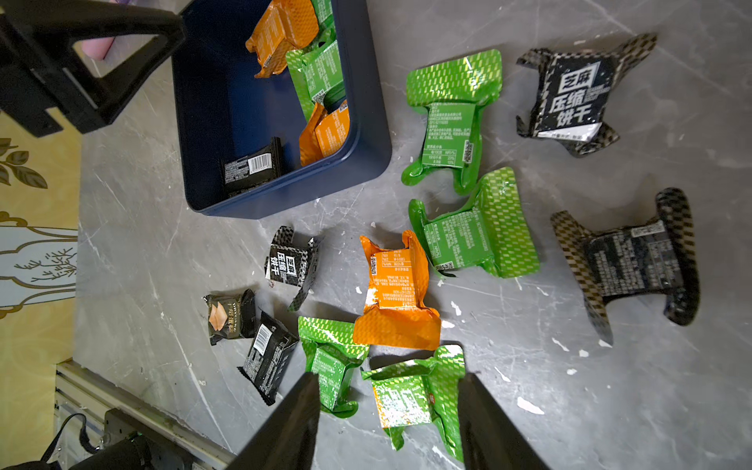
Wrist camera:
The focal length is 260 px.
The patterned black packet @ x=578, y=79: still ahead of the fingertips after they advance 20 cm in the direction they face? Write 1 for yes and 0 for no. 0
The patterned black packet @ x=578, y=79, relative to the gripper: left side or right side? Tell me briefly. It's right for the patterned black packet @ x=578, y=79.
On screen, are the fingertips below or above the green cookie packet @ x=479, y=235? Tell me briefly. The fingertips appear below the green cookie packet @ x=479, y=235 in the camera image.
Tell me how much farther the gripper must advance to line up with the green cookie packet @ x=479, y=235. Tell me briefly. Around 9.8 cm forward.
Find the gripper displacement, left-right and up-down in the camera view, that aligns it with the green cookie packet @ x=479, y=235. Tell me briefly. Shift 6.4 cm to the right and 0.8 cm up.
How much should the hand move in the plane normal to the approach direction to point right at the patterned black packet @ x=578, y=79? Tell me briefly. Go 10.7 cm to the right and 9.5 cm up.
